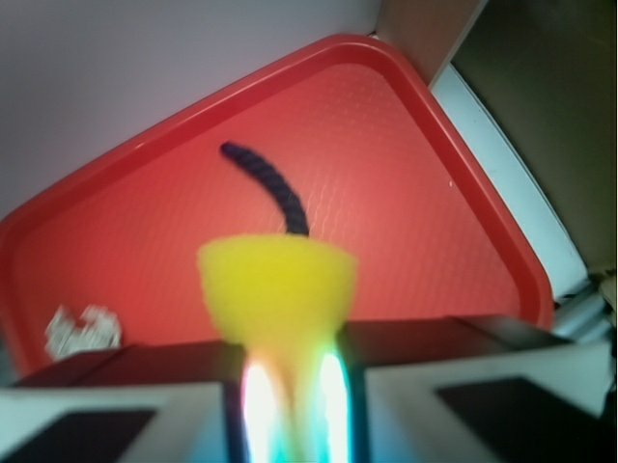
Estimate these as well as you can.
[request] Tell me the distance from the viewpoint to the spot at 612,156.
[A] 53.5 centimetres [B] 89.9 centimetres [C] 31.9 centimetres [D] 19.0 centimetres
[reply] D
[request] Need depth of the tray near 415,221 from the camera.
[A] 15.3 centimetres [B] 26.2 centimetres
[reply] B
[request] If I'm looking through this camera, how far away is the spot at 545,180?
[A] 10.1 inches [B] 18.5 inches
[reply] A
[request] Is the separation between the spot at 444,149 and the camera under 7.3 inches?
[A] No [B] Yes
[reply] A
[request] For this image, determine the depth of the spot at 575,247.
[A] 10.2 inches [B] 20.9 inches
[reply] A
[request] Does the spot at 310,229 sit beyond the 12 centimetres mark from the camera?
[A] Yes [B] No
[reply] A
